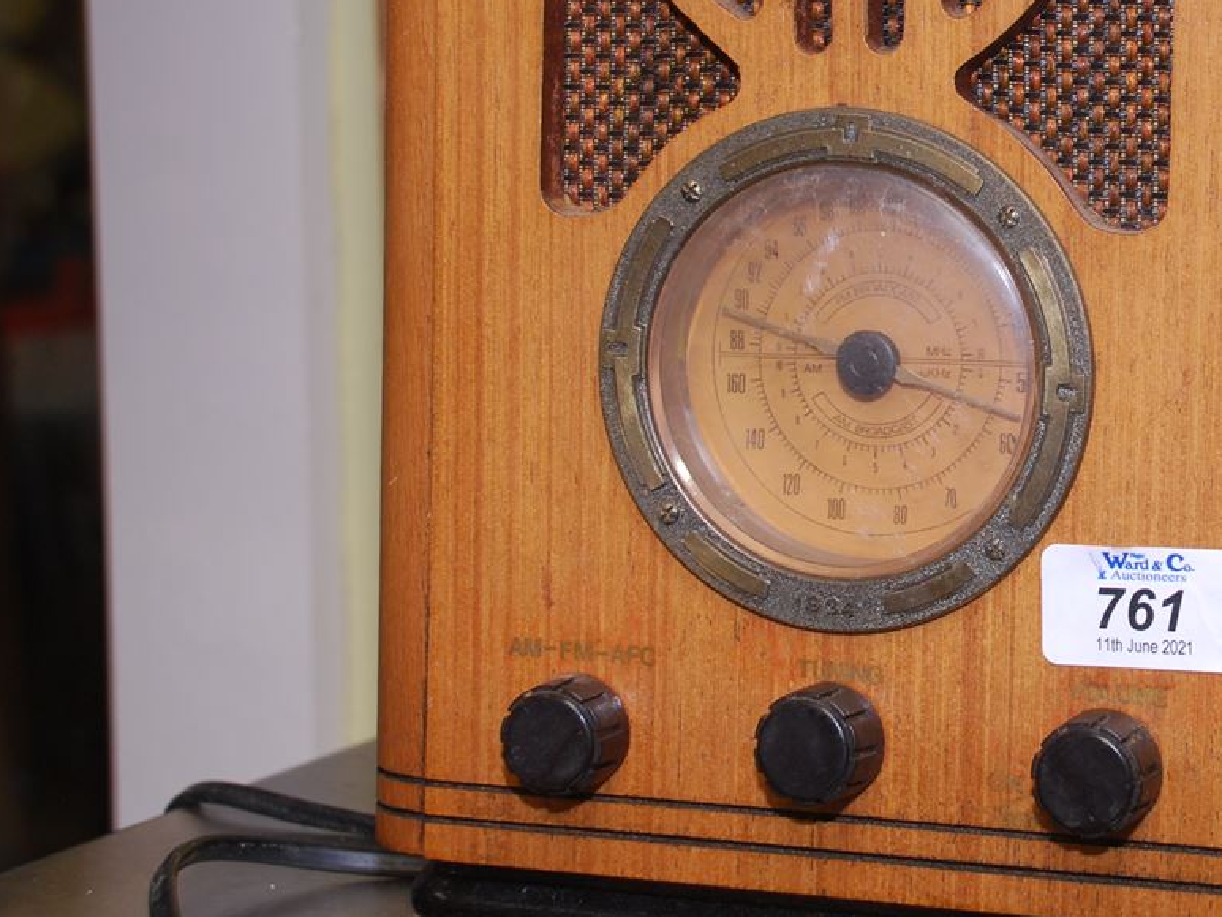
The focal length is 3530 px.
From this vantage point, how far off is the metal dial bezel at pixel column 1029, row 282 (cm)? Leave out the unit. 66.6
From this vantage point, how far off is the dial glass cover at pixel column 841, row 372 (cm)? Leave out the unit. 68.4
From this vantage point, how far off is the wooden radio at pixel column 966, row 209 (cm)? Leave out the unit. 67.0
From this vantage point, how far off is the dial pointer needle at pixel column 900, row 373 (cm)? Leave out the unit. 68.1
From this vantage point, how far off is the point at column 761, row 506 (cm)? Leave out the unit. 69.4
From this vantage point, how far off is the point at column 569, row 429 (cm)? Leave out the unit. 69.4
